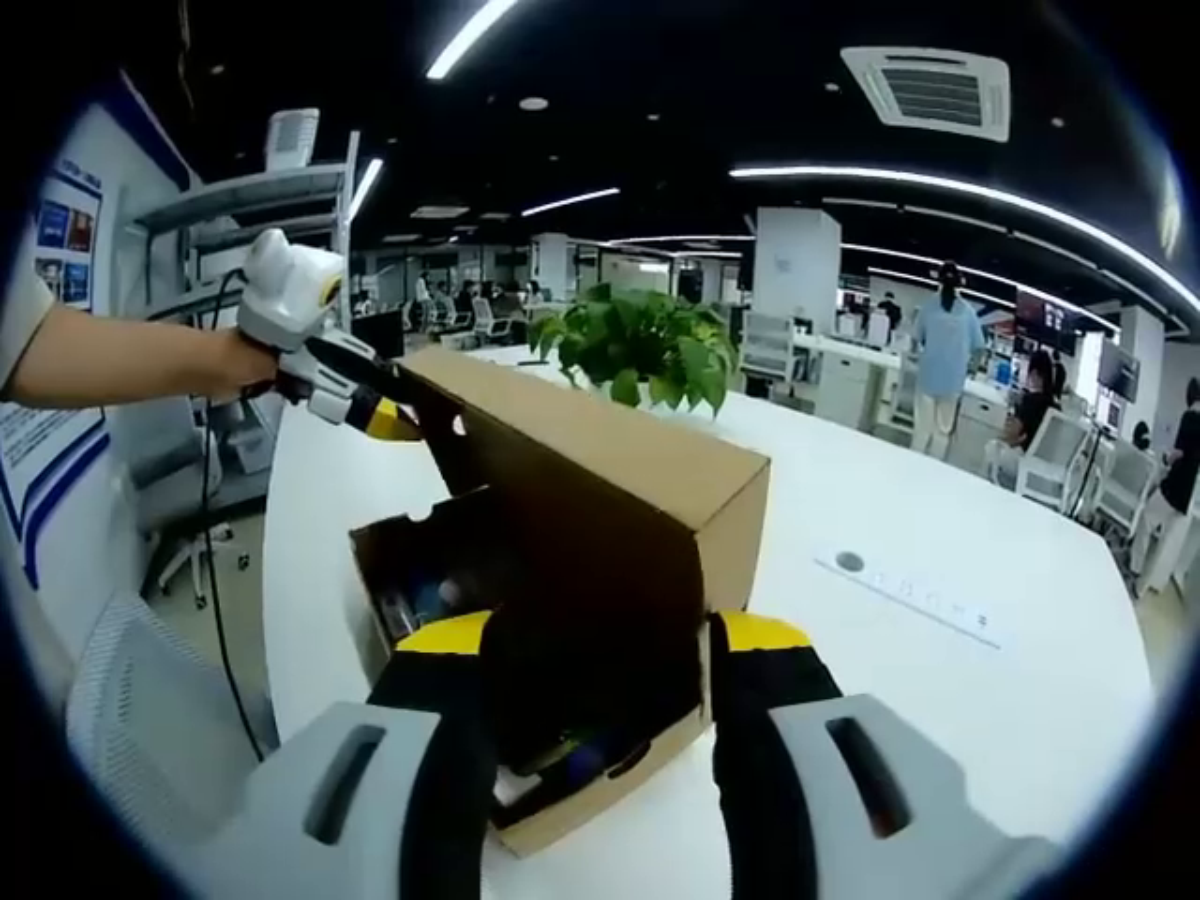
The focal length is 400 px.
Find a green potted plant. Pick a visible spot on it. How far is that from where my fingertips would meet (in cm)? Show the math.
Where the fingertips would meet: at (635, 604), depth ~ 12.8 cm
Green potted plant: at (638, 347), depth ~ 62.0 cm
Forward = object depth - fingertip depth = 62.0 - 12.8 = 49.2 cm
Right of the fingertips ~ 4.7 cm
Down from the fingertips ~ -20.8 cm
Distance = sqrt(forward**2 + right**2 + down**2) = sqrt(49.2**2 + 4.7**2 + (-20.8)**2) = 53.6 cm
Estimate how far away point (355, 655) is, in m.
0.270
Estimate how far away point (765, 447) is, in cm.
75.5
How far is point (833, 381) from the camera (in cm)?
270.1
